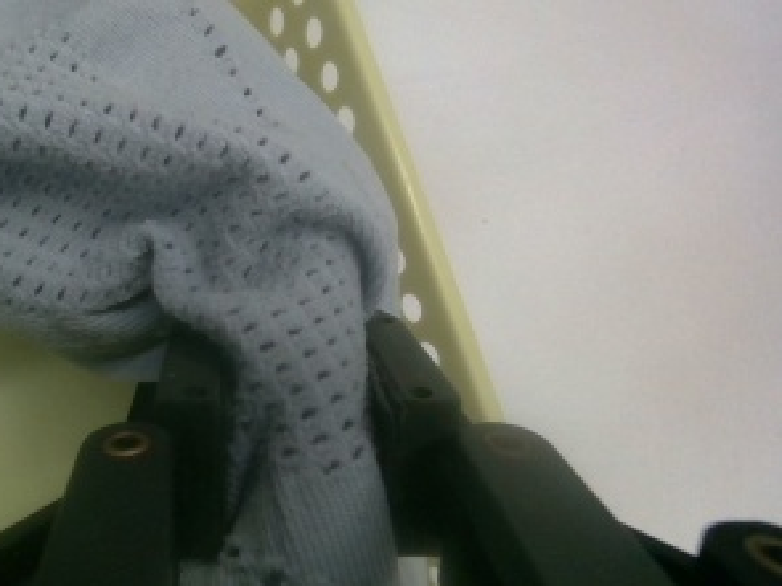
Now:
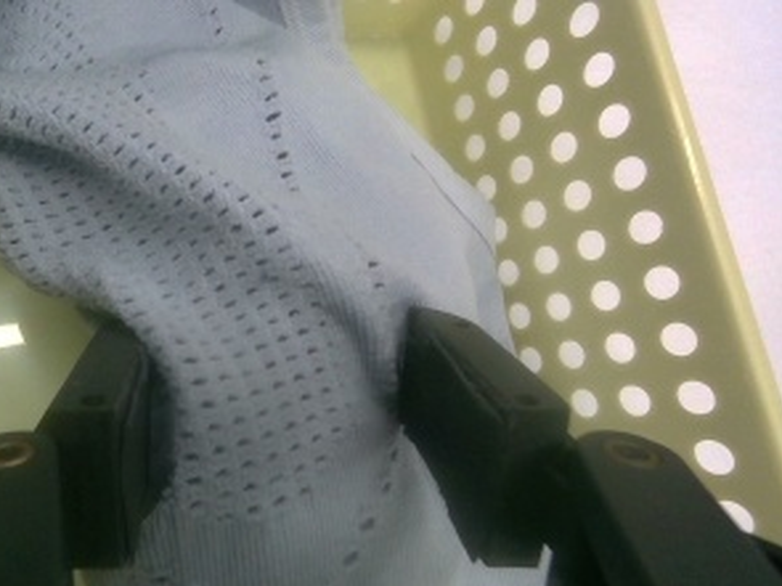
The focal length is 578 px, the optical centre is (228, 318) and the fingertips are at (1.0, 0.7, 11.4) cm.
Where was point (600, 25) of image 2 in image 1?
[324, 38]
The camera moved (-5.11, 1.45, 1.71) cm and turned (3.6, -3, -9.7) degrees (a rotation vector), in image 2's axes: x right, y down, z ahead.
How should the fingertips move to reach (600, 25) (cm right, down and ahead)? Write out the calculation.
In image 1: (324, 38)
Lens distortion: small
With the camera's turn undone = (324, 38) rotated by (-3.6, 3, 9.7) degrees = (395, 101)
Disparity in x = 395 − 600 = -205 px
Pixels from centre = 395 − 228 = 167 px
Depth = (focal length × move right − pixels from centre × move ahead) ÷ disparity = (578 × (-5.11) − 167 × 1.71) ÷ (-205) = (-2953.58 − 285.57) ÷ (-205) = -3239.15 ÷ (-205) = 15.8 cm
Right of the camera ≈ 10.3 cm
Down from the camera ≈ -8.1 cm
From the fingertips = (right, down, depth) − fingertips = (10.3, -8.1, 15.8) − (1.0, 0.7, 11.4) = (9.3, -8.8, 4.4) cm
Between the fingers? no
